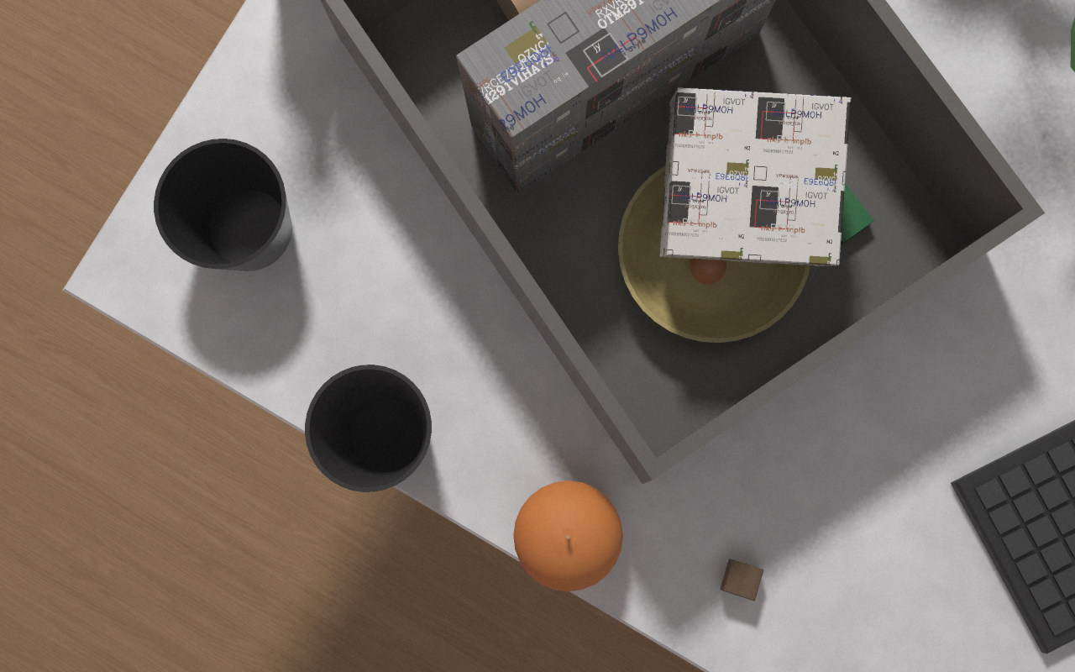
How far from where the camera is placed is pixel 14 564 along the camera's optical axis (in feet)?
5.15

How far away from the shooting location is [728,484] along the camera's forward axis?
926mm

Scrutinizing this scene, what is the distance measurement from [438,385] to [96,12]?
3.205 feet

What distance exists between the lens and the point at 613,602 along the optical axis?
3.009 feet

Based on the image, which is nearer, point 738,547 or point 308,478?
point 738,547

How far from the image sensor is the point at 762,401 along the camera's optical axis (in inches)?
32.02

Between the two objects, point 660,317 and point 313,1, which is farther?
point 313,1

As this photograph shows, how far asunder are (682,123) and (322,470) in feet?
1.05

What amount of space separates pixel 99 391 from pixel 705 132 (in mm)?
1016

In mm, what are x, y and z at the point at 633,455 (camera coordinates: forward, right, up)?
(827, 61, -76)

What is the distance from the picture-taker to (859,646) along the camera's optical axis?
0.91 metres

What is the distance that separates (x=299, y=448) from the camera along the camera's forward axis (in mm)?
1579

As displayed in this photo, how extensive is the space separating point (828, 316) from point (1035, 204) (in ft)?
0.55

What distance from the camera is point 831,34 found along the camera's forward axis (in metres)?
0.93

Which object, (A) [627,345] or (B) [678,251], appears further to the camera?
(A) [627,345]

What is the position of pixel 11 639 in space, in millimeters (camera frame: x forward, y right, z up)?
(1558, -627, -362)

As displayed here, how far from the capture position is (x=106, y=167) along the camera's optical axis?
5.354ft
